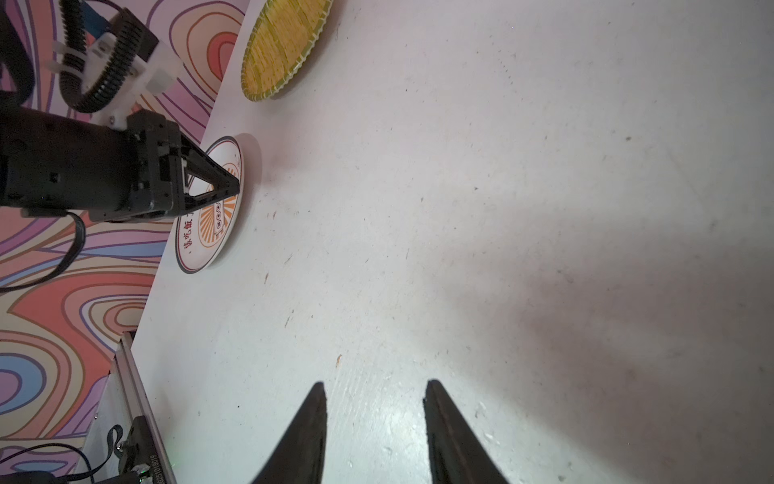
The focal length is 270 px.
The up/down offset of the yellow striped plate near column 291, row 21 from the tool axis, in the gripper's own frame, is 17.0 centimeters up.
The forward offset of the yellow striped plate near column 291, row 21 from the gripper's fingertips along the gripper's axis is 36.9 centimeters.
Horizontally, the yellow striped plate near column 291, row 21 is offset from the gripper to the left.
